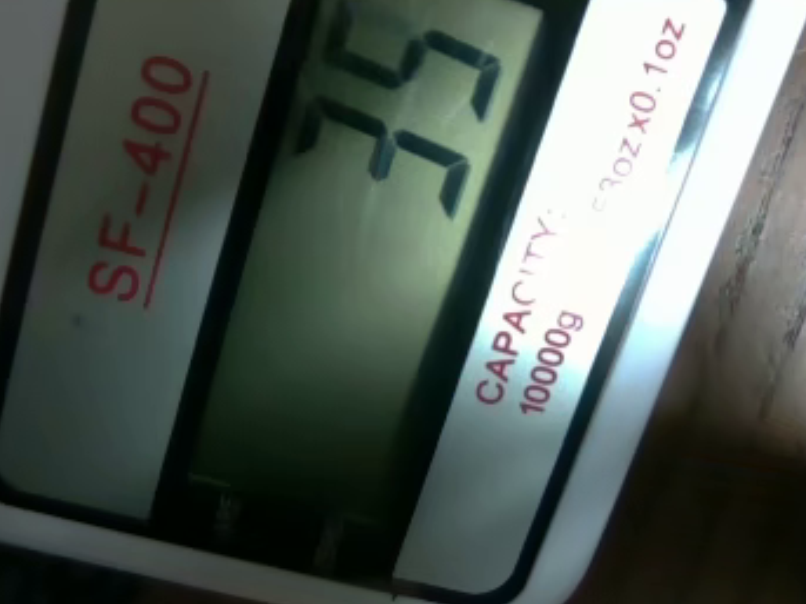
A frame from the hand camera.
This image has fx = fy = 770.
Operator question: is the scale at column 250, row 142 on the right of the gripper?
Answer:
nope
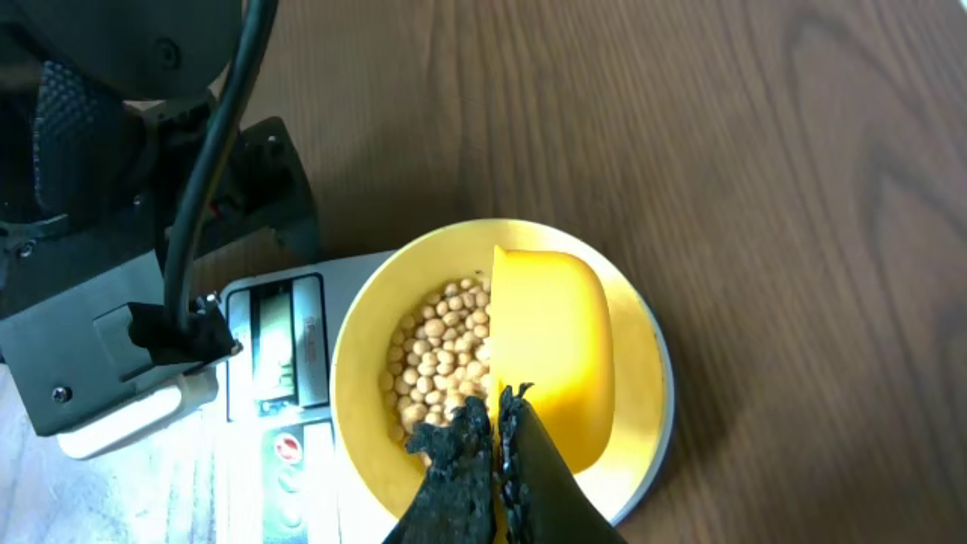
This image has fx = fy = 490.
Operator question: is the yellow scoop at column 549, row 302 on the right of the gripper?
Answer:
yep
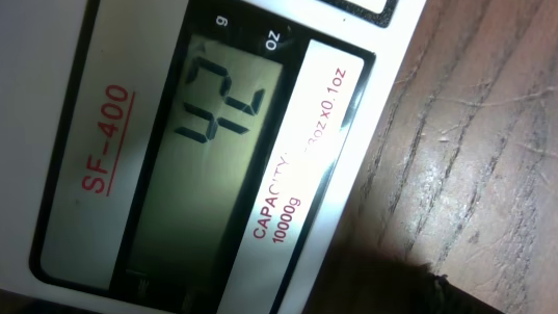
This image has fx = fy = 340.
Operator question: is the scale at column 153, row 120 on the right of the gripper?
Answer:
nope
